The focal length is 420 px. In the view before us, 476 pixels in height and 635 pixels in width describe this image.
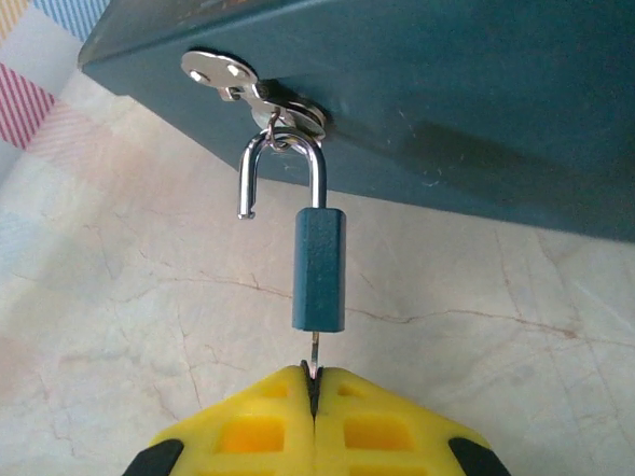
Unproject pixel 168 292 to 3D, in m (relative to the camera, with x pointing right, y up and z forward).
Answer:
(-0.065, -0.024, 0.185)

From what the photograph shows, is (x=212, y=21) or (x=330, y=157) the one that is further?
(x=330, y=157)

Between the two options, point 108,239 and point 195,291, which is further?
point 108,239

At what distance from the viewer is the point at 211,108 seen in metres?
0.119

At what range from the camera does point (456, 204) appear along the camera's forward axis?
0.110m

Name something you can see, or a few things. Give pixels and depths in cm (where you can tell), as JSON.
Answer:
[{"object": "hasp", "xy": [236, 80], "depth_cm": 9.0}, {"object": "key", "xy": [314, 353]}, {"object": "padlock", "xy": [319, 270], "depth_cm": 8.4}]

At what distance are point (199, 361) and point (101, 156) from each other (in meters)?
0.237

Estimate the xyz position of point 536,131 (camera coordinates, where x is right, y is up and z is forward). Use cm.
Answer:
(3.5, 1.7, 6.8)

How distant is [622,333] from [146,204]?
22.2 centimetres

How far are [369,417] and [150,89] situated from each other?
0.109 meters

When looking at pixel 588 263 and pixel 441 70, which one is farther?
pixel 588 263

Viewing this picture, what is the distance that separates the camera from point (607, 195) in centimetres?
7.6

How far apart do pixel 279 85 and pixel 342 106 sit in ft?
0.047

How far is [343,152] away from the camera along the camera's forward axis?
0.110m

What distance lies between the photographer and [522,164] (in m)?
0.079

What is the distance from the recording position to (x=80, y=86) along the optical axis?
19.03 inches

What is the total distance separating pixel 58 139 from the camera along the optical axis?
43.9 centimetres

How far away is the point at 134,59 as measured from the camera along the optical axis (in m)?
0.109
